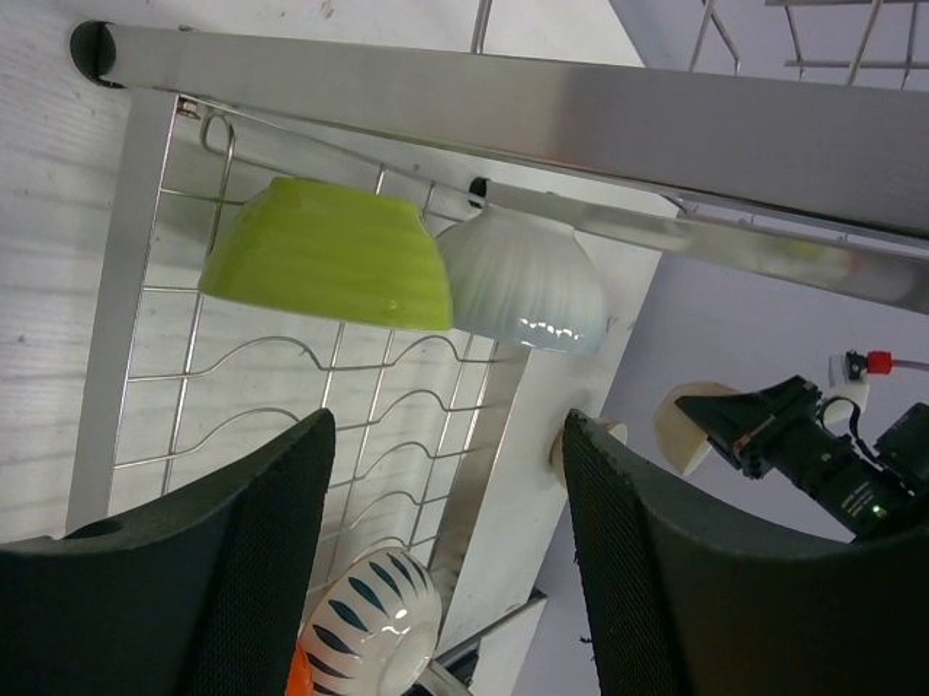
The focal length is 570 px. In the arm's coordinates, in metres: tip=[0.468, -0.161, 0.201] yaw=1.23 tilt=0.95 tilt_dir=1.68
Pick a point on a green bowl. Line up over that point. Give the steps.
Green bowl: pixel (311, 247)
Going straight down, the gripper lands at: (123, 284)
Gap right in the picture ≈ 0.027 m
Gap up in the picture ≈ 0.031 m
Picture right, in the arm's axes = (cos(yaw), sin(yaw)) = (cos(1.23), sin(1.23)) = (0.334, 0.942)
Picture up, in the arm's axes = (-sin(yaw), cos(yaw)) = (-0.942, 0.334)
Move = gap right × picture right + gap up × picture up = 0.027 × (0.334, 0.942) + 0.031 × (-0.942, 0.334) = (-0.020, 0.036) m
Target = tip + move = (0.468, -0.161) + (-0.020, 0.036) = (0.448, -0.125) m
Length of the move = √((-0.020)² + 0.036²) = 0.041 m
Lined up already (within 0.02 m)? 0.041 ≥ 0.02, so no
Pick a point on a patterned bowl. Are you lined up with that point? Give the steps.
Patterned bowl: pixel (369, 638)
Going straight down, the gripper lands at: (123, 284)
Gap right in the picture ≈ 0.052 m
Gap up in the picture ≈ -0.231 m
Picture right, in the arm's axes = (cos(yaw), sin(yaw)) = (cos(1.23), sin(1.23)) = (0.334, 0.942)
Picture up, in the arm's axes = (-sin(yaw), cos(yaw)) = (-0.942, 0.334)
Move = gap right × picture right + gap up × picture up = 0.052 × (0.334, 0.942) + (-0.231) × (-0.942, 0.334) = (0.235, -0.028) m
Target = tip + move = (0.468, -0.161) + (0.235, -0.028) = (0.703, -0.189) m
Length of the move = √(0.235² + (-0.028)²) = 0.237 m
Lined up (within 0.02 m)? 0.237 ≥ 0.02, so no
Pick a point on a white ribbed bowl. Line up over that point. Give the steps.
White ribbed bowl: pixel (527, 286)
Going straight down, the gripper lands at: (123, 284)
Gap right in the picture ≈ 0.137 m
Gap up in the picture ≈ -0.011 m
Picture right, in the arm's axes = (cos(yaw), sin(yaw)) = (cos(1.23), sin(1.23)) = (0.334, 0.942)
Picture up, in the arm's axes = (-sin(yaw), cos(yaw)) = (-0.942, 0.334)
Move = gap right × picture right + gap up × picture up = 0.137 × (0.334, 0.942) + (-0.011) × (-0.942, 0.334) = (0.056, 0.125) m
Target = tip + move = (0.468, -0.161) + (0.056, 0.125) = (0.524, -0.036) m
Length of the move = √(0.056² + 0.125²) = 0.137 m
Lined up already (within 0.02 m)? 0.137 ≥ 0.02, so no
